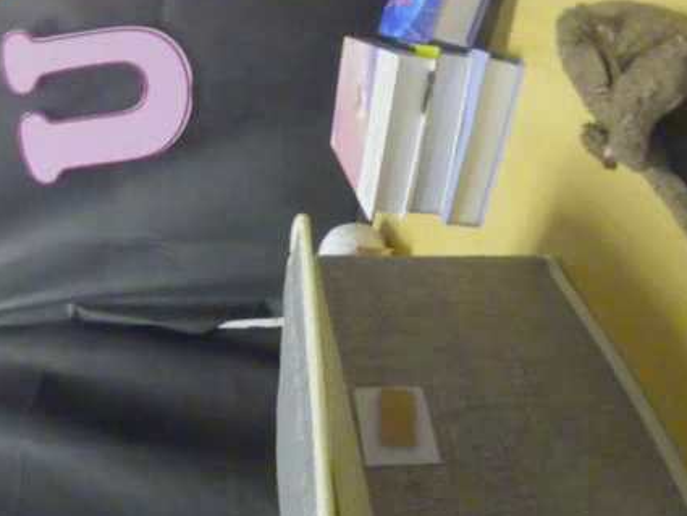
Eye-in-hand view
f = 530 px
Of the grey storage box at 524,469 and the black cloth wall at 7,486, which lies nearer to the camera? grey storage box
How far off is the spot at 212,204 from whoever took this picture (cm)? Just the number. 97.5
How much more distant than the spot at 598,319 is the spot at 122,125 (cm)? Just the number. 56.1
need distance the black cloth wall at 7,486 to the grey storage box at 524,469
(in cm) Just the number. 88.7
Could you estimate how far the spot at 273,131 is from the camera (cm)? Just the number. 90.1
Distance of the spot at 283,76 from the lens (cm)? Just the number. 83.9
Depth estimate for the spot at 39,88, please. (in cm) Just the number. 77.1
